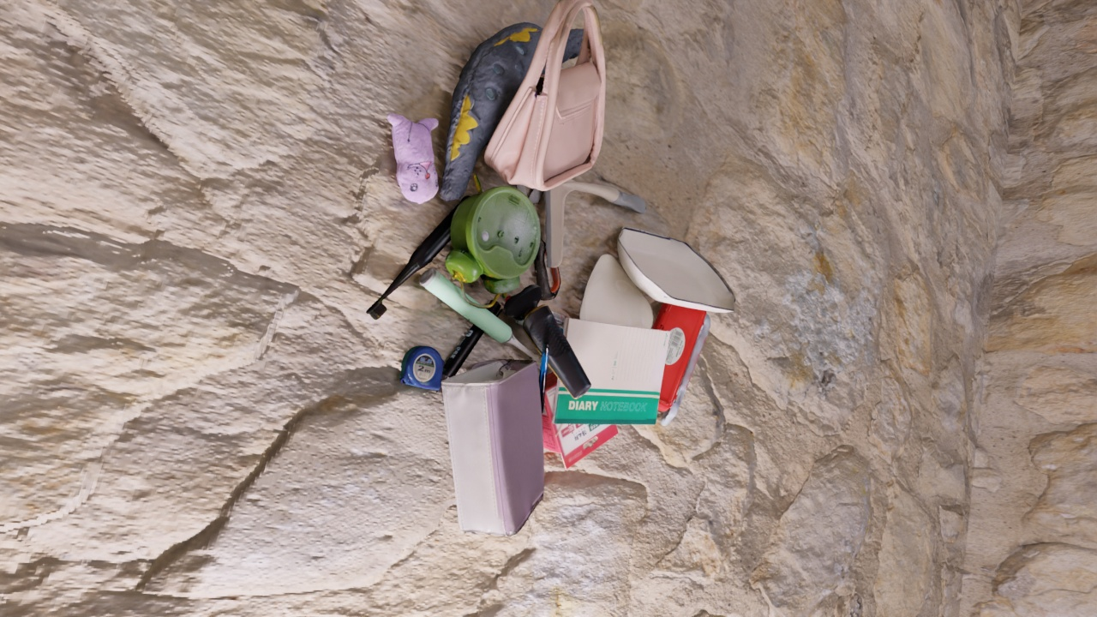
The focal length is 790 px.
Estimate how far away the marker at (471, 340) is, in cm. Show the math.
Edges: (499, 302), (442, 379)
Actual size across the line of sight ≈ 12.6 cm
Apparent size = sqrt((499 - 442)^2 + (379 - 302)^2) = 96 px
Distance = focal length * actual size / apparent size = 790 * 12.6 / 96 = 103.7 cm
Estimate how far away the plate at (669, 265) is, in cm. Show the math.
Edges: (619, 259), (729, 287)
Actual size across the line of sight ≈ 18.5 cm
Apparent size = sqrt((729 - 619)^2 + (287 - 259)^2) = 114 px
Distance = focal length * actual size / apparent size = 790 * 18.5 / 114 = 128.2 cm
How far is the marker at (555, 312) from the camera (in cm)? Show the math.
Edges: (502, 313), (569, 314)
Actual size across the line of sight ≈ 9.6 cm
Apparent size = sqrt((569 - 502)^2 + (314 - 313)^2) = 67 px
Distance = focal length * actual size / apparent size = 790 * 9.6 / 67 = 113.2 cm
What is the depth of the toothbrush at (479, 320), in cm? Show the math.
Edges: (422, 273), (539, 361)
Actual size across the line of sight ≈ 19.1 cm
Apparent size = sqrt((539 - 422)^2 + (361 - 273)^2) = 146 px
Distance = focal length * actual size / apparent size = 790 * 19.1 / 146 = 103.3 cm
